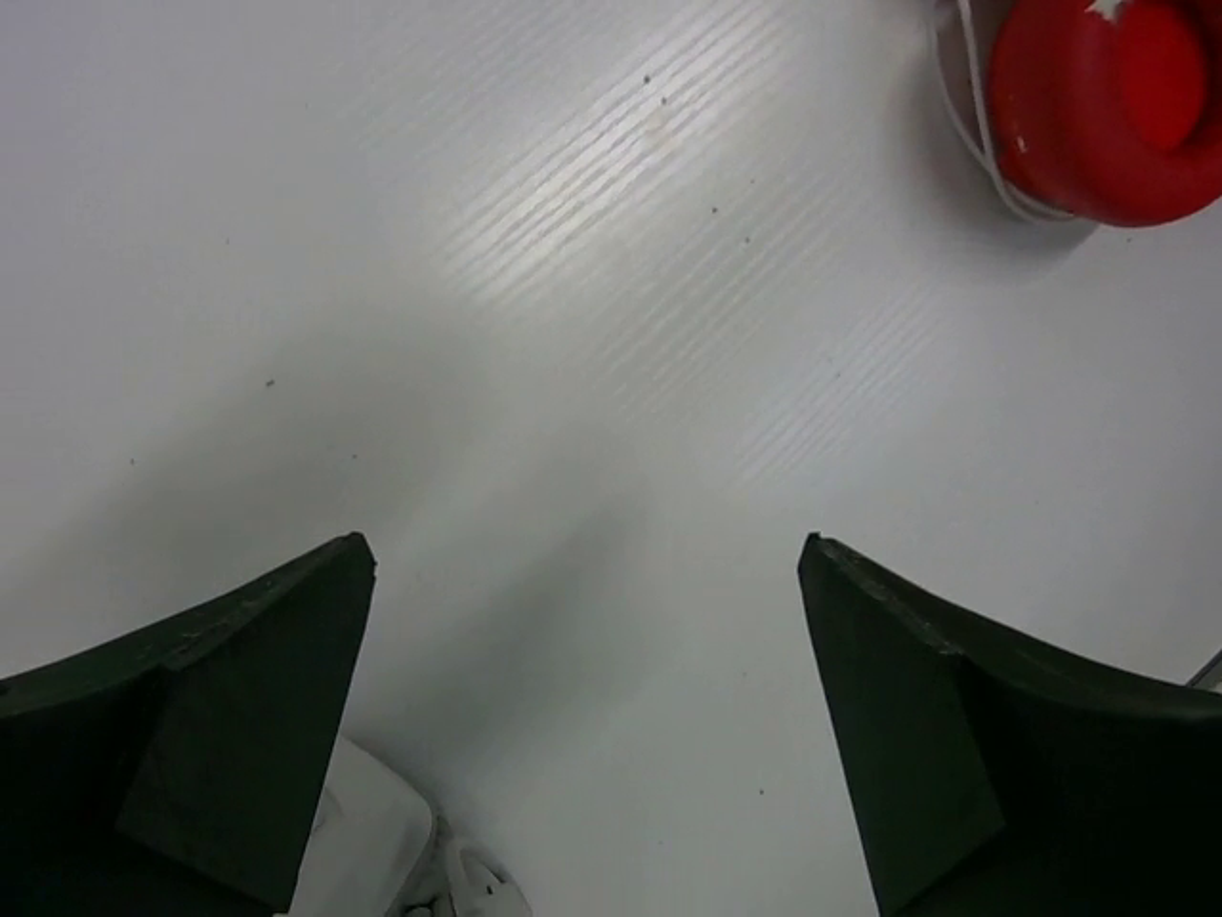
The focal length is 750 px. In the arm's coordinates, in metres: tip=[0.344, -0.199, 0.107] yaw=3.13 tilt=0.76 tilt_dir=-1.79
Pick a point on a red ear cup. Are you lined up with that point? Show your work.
Red ear cup: pixel (1104, 86)
Spot straight below the gripper: (538, 476)
Error right in the picture ≈ 0.155 m
Error up in the picture ≈ 0.112 m
Picture right, in the arm's axes = (cos(yaw), sin(yaw)) = (cos(3.13), sin(3.13)) = (-1.000, 0.012)
Picture up, in the arm's axes = (-sin(yaw), cos(yaw)) = (-0.012, -1.000)
Move = error right × picture right + error up × picture up = 0.155 × (-1.000, 0.012) + 0.112 × (-0.012, -1.000) = (-0.156, -0.110) m
New position = tip + move = (0.344, -0.199) + (-0.156, -0.110) = (0.188, -0.309) m
Length of the move = √((-0.156)² + (-0.110)²) = 0.191 m
Lined up (within 0.02 m)? 0.191 ≥ 0.02, so no
